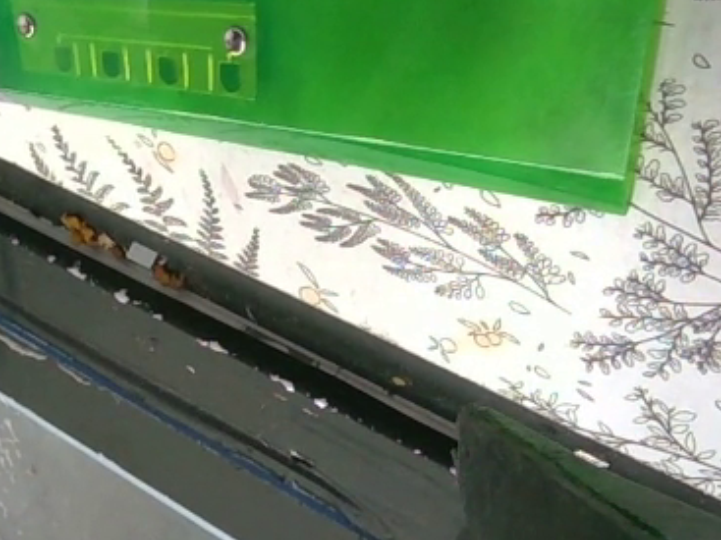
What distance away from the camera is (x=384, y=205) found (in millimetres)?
271

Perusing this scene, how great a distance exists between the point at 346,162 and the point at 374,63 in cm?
3.5

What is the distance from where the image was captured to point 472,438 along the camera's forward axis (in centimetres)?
14.5

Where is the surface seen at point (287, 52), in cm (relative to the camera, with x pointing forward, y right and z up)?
(25.1, -2.2, 6.3)

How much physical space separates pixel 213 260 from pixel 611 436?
0.151 meters

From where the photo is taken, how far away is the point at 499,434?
13.0 centimetres

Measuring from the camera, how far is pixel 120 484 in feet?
1.452

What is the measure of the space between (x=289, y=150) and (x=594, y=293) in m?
0.100

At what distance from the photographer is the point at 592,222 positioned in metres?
0.243

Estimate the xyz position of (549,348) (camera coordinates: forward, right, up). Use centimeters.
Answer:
(27.0, 5.6, -2.4)

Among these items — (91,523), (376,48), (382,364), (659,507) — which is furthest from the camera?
(91,523)

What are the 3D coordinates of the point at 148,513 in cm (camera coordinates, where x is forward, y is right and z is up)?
(44.5, -11.5, -13.3)

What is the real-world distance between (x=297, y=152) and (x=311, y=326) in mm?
80

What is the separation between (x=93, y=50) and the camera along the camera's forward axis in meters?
0.279

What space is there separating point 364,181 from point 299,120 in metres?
0.028

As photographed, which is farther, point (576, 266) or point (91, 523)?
point (91, 523)

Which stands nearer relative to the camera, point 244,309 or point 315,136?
point 315,136

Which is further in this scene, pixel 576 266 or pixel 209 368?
pixel 209 368

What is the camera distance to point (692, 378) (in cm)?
25.3

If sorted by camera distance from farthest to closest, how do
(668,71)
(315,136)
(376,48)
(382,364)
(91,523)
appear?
(91,523) > (382,364) > (315,136) > (376,48) > (668,71)

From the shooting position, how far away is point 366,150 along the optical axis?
0.837 feet

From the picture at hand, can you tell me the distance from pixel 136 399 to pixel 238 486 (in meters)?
0.063

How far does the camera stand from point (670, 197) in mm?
229
